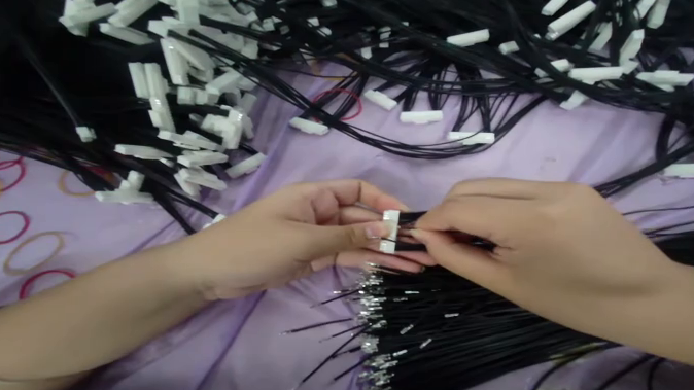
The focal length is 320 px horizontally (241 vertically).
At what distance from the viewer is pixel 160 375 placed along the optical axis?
17.1 cm

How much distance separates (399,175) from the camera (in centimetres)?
22.2

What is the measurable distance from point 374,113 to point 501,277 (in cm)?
19.7

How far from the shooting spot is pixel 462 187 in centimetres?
14.8

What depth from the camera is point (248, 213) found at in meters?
0.165

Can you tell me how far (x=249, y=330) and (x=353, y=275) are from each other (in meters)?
0.072

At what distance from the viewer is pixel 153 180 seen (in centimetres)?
25.1

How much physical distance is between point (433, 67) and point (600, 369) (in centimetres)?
30.5

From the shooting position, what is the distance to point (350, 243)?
6.61 inches

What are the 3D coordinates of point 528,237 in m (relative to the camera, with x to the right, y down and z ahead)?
(0.065, 0.020, 0.111)

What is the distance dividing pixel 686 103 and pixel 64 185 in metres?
0.481

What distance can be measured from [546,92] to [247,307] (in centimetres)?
29.9

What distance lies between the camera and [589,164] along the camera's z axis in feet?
0.714

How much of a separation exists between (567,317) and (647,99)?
0.796 feet

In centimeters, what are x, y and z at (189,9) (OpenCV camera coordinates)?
(-8.5, -13.3, 19.3)

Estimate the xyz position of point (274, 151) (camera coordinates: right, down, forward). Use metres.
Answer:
(-0.054, -0.042, 0.251)

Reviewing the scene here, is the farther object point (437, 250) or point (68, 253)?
point (68, 253)

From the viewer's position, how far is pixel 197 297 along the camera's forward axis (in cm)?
16.4

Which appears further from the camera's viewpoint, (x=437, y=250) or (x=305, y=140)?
(x=305, y=140)

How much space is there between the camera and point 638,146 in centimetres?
22.2
